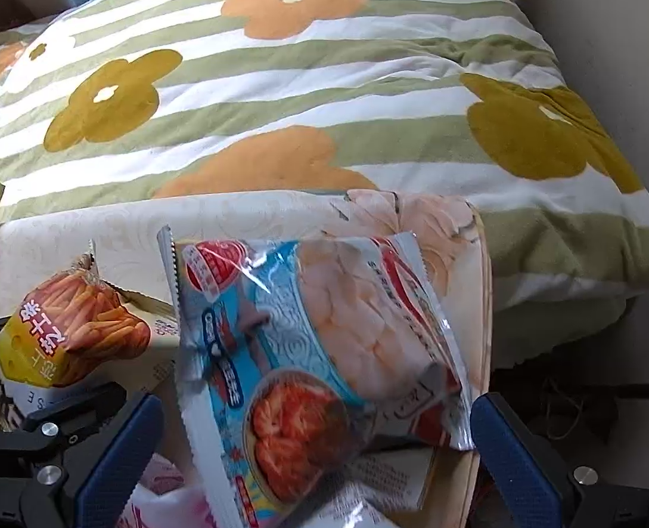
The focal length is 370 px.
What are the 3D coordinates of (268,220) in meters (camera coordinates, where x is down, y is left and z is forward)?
(-0.026, 0.033, 0.216)

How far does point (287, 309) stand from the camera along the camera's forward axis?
0.385 feet

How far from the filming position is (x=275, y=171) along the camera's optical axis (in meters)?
0.39

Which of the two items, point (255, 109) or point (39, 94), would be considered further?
point (39, 94)

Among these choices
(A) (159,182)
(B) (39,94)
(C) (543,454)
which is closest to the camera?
(C) (543,454)

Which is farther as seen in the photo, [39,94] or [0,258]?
[39,94]

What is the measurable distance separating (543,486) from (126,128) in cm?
65.5

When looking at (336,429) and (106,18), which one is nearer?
(336,429)

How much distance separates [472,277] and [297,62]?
50.3cm

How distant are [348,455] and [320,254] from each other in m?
0.07

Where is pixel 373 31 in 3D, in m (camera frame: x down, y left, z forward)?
(-0.412, -0.089, 0.549)

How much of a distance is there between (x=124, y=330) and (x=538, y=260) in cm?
37.5

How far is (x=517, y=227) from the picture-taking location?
0.34 metres

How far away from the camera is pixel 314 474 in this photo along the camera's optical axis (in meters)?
0.10

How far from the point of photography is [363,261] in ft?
0.47

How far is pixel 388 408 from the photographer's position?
112 mm

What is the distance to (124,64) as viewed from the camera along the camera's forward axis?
58.5 cm

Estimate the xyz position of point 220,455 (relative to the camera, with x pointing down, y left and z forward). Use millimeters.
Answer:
(61, 33, 102)

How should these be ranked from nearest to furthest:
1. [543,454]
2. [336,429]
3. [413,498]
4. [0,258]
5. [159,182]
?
[543,454] → [336,429] → [413,498] → [0,258] → [159,182]

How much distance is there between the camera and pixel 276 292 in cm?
12.0

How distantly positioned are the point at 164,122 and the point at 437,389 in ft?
1.83

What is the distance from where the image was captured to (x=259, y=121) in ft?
1.60

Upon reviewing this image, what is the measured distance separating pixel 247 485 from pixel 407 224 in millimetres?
160
